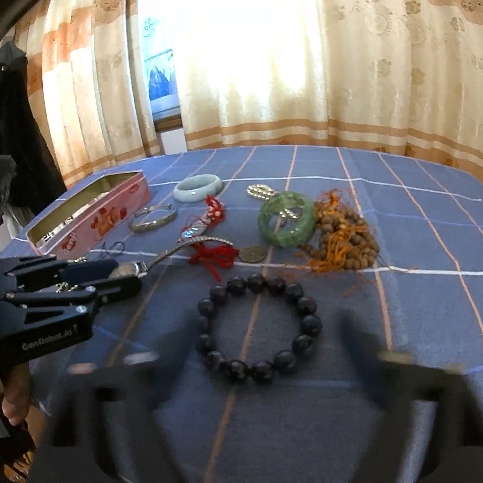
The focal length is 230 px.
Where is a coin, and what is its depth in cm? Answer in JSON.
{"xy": [253, 253], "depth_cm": 19.6}
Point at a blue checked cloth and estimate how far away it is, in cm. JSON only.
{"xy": [428, 282], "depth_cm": 15.0}
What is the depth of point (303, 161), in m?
0.38
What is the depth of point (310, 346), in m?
0.12
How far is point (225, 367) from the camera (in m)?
0.11
